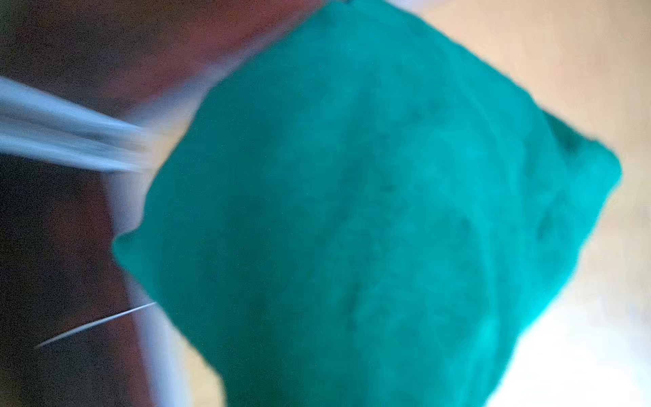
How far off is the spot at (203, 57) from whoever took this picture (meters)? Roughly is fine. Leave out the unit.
0.22
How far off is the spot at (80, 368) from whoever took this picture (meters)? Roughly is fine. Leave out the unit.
0.22
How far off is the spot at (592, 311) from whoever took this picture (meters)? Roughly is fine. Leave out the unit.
0.15
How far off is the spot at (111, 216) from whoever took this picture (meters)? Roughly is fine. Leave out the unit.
0.26
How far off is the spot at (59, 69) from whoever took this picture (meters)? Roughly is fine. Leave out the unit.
0.19
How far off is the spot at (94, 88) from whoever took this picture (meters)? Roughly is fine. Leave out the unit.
0.22
